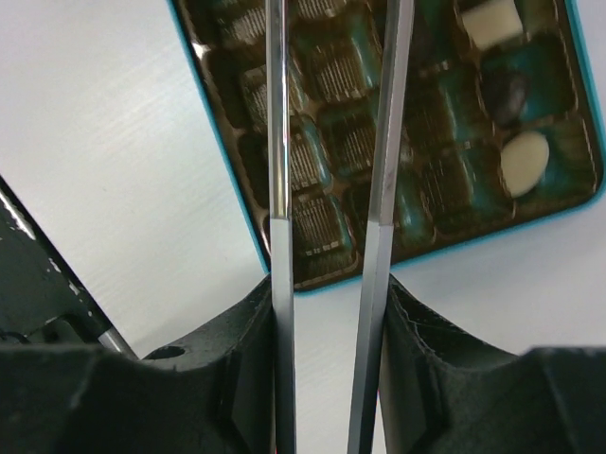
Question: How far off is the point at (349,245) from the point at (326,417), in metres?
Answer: 0.144 m.

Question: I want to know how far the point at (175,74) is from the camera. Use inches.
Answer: 10.2 in.

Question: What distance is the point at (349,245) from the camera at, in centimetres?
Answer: 22.0 cm.

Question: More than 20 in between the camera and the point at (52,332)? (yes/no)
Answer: No.

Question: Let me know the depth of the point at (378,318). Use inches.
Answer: 4.1 in.

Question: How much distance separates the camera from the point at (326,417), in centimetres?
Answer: 28.9 cm.

